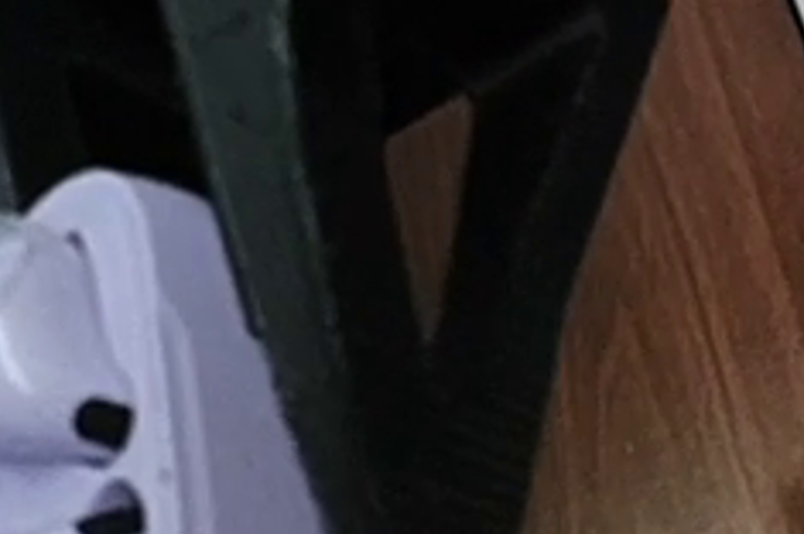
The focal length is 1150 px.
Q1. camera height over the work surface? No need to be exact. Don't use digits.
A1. Thirty-four centimetres.

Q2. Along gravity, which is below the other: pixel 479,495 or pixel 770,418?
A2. Pixel 770,418.

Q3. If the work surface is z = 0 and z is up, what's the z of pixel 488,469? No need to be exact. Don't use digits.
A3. Twenty-six centimetres.

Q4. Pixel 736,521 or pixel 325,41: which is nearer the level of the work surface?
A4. Pixel 736,521.

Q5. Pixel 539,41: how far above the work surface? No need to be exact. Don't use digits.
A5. Twenty-five centimetres.

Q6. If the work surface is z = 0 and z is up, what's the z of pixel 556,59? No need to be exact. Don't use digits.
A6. Twenty-five centimetres.

